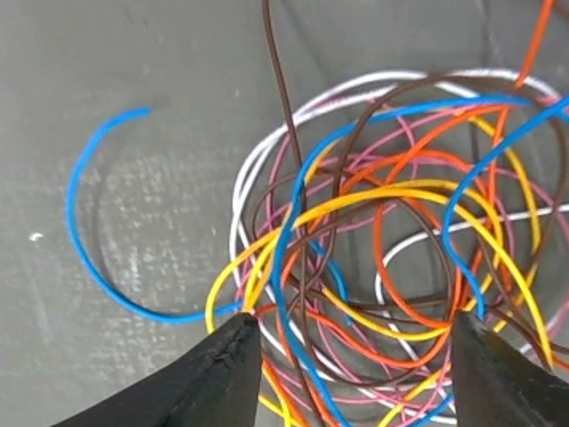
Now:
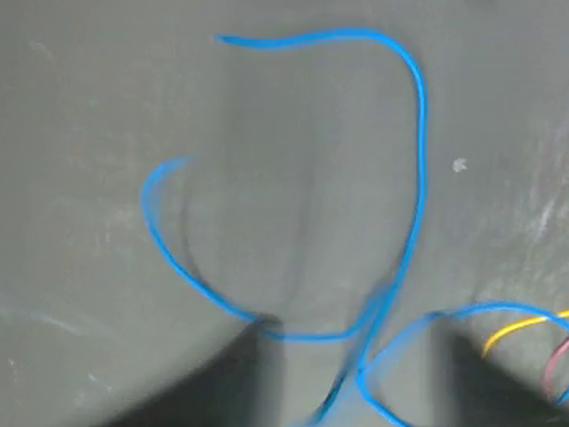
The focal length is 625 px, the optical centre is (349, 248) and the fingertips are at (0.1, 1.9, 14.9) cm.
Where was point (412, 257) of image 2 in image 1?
[28, 334]
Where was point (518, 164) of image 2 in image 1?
[88, 219]
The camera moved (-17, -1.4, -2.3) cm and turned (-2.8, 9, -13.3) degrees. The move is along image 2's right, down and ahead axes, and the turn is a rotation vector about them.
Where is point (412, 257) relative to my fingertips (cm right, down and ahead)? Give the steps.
Match in image 1: (28, 334)
Lens distortion: small
Without the rotation = (28, 334) rotated by (2.8, -9, 13.3) degrees = (-115, 215)
Parallax in x = -115 - 412 = -527 px
Pixels from centre = -115 - 349 = -464 px
Depth = (focal length × move right - pixels from centre × move ahead) / parallax = (625 × (-17) - (-464) × (-2.3)) / (-527) = (-10625 - 1067.2) / (-527) = -11692.2 / (-527) = 22.2 cm
Right of the camera = (x - centre x) × depth / focal length = (412 - 349) × 22.2 / 625 = 2.2 cm
Down from the camera = (y - centre y) × depth / focal length = (257 - 248) × 22.2 / 625 = 0.3 cm
From the fingertips = (right, down, depth) - fingertips = (2.2, 0.3, 22.2) - (0.1, 1.9, 14.9) = (2.1, -1.6, 7.3) cm
Is that point where the fingertips would close? no
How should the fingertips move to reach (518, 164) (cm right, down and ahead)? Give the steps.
Match in image 1: (88, 219)
Lens distortion: small
Without the rotation = (88, 219) rotated by (2.8, -9, 13.3) degrees = (-18, 108)
Parallax in x = -18 - 518 = -536 px
Pixels from centre = -18 - 349 = -367 px
Depth = (focal length × move right - pixels from centre × move ahead) / parallax = (625 × (-17) - (-367) × (-2.3)) / (-536) = (-10625 - 844.1) / (-536) = -11469.1 / (-536) = 21.4 cm
Right of the camera = (x - centre x) × depth / focal length = (518 - 349) × 21.4 / 625 = 5.8 cm
Down from the camera = (y - centre y) × depth / focal length = (164 - 248) × 21.4 / 625 = -2.9 cm
From the fingertips = (right, down, depth) - fingertips = (5.8, -2.9, 21.4) - (0.1, 1.9, 14.9) = (5.7, -4.8, 6.5) cm
Is that point where the fingertips would close? no
